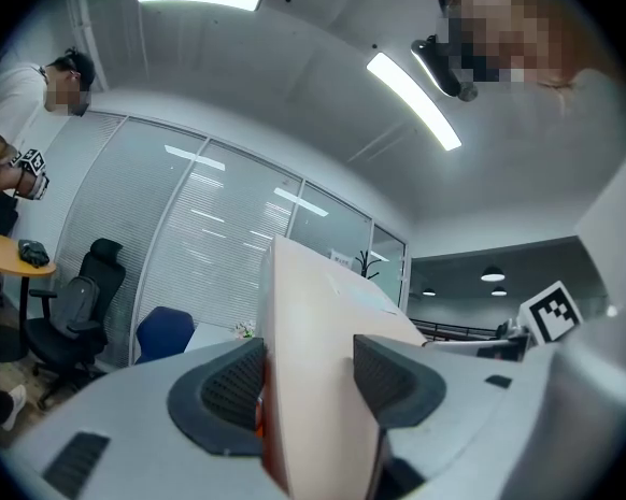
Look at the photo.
depth to the spot at pixel (251, 172) (m)	1.4
farther target (the spot at pixel (238, 134), the board at (306, 357))	spot at pixel (238, 134)
lens-to-spot at pixel (317, 131) distance (m)	1.9
camera depth of the spot at pixel (332, 180) (m)	1.9
viewer distance to the spot at pixel (410, 130) (m)	1.6
the spot at pixel (236, 283) to the spot at pixel (332, 180) straight line (m)	1.6
closer one (the spot at pixel (376, 322), the spot at pixel (236, 283))	spot at pixel (376, 322)
